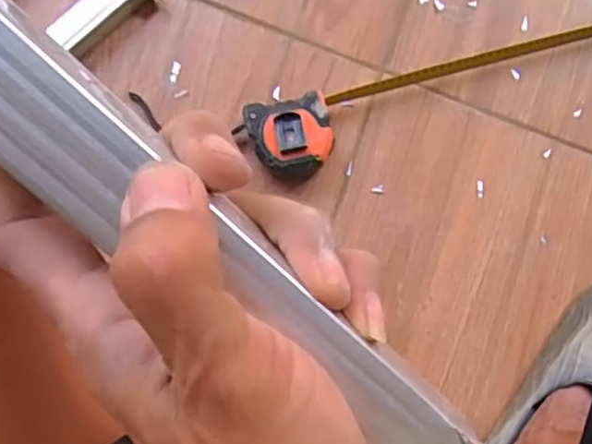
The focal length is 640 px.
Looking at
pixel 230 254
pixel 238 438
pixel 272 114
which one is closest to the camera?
pixel 238 438

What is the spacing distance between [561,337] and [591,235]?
13.4cm

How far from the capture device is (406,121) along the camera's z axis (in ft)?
2.448

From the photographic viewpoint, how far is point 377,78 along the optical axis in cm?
74.9

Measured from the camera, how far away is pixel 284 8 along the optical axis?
2.512 ft

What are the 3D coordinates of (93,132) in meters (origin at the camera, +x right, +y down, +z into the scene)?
(-0.049, -0.021, 0.178)

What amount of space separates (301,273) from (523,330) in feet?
1.999

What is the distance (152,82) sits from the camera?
76.0 centimetres

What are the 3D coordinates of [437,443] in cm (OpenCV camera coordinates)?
(4.4, 6.9, 19.0)

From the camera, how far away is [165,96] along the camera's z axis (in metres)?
0.759

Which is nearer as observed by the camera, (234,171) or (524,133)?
(234,171)

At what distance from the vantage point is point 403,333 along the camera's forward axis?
0.729m

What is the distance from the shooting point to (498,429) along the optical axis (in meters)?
0.697

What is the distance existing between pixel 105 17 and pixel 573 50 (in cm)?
52.0

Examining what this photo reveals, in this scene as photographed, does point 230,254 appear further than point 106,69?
No

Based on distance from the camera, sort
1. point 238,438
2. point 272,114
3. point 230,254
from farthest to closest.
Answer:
point 272,114
point 230,254
point 238,438

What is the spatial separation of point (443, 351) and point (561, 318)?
14.8 centimetres

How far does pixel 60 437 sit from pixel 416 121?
1.908 feet

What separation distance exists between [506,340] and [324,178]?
0.284 metres

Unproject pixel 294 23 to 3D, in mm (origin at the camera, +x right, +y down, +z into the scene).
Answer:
(6, -219, 766)

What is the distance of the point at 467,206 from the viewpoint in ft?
2.413

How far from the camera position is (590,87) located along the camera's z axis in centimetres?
74.6
